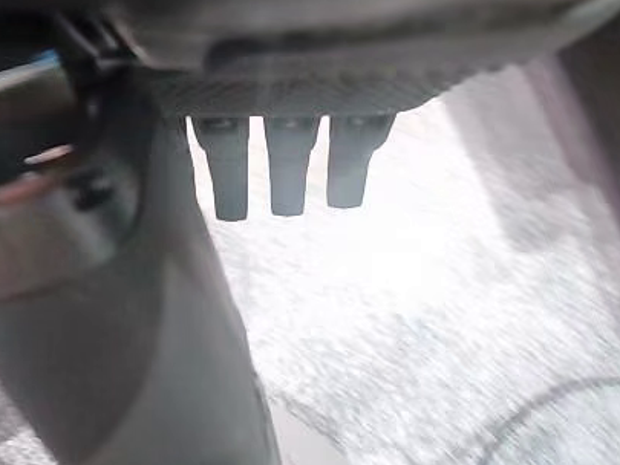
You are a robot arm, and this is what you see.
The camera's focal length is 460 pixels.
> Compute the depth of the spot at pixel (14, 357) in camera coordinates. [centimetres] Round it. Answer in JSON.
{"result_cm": 6}
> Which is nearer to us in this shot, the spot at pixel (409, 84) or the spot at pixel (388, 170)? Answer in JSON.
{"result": "spot at pixel (409, 84)"}
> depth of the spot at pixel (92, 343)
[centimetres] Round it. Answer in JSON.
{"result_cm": 6}
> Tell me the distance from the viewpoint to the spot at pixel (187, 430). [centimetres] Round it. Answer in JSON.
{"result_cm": 8}
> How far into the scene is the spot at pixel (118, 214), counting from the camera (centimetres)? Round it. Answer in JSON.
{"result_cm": 6}
